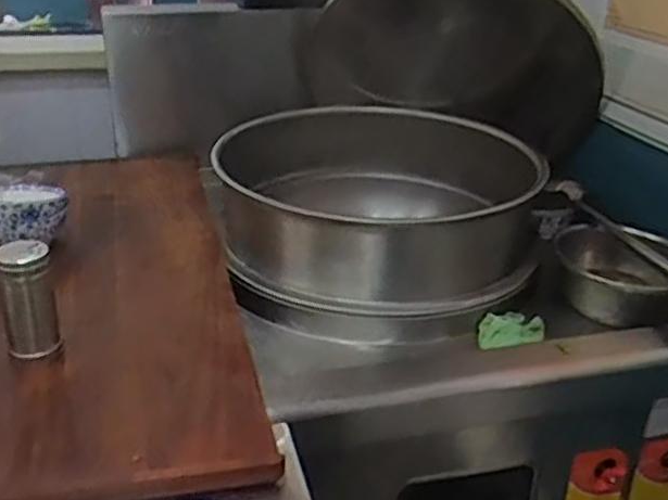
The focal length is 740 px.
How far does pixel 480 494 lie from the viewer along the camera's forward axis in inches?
44.66

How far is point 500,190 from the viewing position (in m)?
1.612

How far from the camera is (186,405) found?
2.855 feet

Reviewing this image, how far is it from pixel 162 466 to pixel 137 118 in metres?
1.065

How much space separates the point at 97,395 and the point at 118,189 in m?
0.618

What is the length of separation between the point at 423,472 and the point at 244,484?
382 millimetres

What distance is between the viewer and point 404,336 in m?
1.167

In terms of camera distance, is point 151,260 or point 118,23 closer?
point 151,260

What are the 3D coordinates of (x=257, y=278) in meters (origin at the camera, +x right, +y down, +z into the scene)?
(-0.124, 0.046, 1.208)

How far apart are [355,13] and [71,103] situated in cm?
67.2

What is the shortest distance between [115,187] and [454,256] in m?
0.667

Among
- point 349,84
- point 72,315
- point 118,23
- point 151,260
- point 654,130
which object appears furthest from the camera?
point 349,84

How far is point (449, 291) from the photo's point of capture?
4.053 feet

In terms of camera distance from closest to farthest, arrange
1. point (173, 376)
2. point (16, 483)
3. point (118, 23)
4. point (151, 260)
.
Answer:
point (16, 483)
point (173, 376)
point (151, 260)
point (118, 23)

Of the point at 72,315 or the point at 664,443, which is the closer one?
the point at 72,315

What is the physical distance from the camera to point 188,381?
0.907 metres

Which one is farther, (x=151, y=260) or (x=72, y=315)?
(x=151, y=260)

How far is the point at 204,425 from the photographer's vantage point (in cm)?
83.9

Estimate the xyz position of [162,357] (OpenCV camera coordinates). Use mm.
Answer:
(-219, 137, 944)

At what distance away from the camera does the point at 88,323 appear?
3.276 ft

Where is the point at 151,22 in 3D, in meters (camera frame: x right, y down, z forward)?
(-0.380, -0.476, 1.528)

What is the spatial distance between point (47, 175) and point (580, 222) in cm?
102.2

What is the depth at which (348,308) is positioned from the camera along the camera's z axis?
45.76 inches
